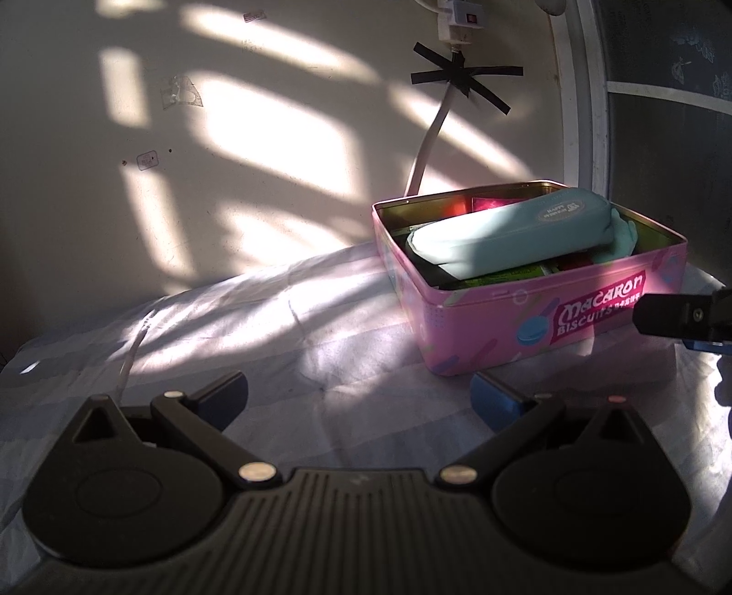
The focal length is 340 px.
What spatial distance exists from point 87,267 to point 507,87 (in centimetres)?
78.2

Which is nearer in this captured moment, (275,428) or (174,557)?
(174,557)

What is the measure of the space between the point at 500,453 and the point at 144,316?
495 millimetres

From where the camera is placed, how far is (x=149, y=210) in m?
0.43

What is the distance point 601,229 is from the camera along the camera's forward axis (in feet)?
0.84

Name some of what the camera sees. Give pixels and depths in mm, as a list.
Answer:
- pink biscuit tin (539, 321): 224 mm
- cloth-covered table (275, 330): 343 mm

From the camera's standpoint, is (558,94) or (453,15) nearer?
(453,15)

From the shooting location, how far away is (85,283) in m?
0.44

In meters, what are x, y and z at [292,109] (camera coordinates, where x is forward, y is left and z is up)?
(0.428, 0.091, 0.261)

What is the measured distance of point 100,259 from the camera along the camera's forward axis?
1.434 ft

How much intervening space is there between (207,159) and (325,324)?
0.981ft

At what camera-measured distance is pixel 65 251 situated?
1.341ft

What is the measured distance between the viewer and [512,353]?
0.773 ft

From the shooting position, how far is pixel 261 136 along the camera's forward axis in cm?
43.5

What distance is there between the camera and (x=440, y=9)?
0.34m

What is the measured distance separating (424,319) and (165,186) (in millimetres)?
415

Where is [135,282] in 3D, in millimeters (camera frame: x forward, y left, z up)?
(473, 361, 19)
